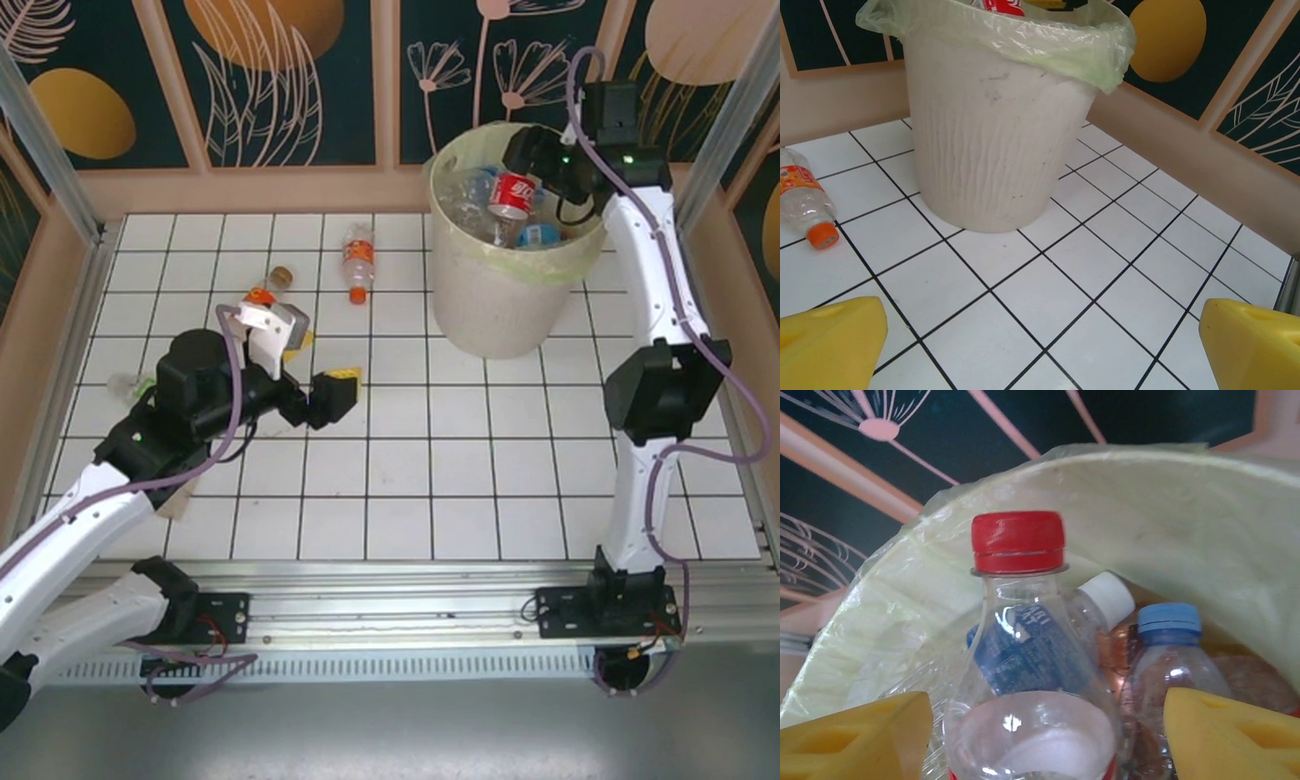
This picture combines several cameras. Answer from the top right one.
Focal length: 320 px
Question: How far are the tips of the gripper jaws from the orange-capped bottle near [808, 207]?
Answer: 40.9 cm

